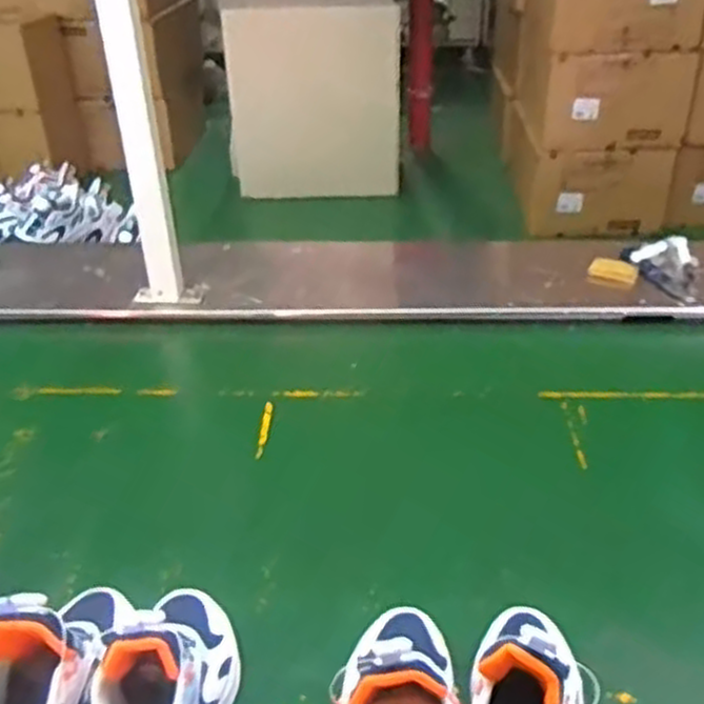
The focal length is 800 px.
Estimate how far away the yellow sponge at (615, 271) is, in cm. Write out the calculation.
Endpoints: (587, 267), (638, 276)
Physical size ≈ 8.0 cm
Size in pixels = √((638 - 587)² + (276 - 267)²) = 52 px
Distance = focal length · physical size / size in pixels = 800 · 8.0 / 52 = 123.1 cm
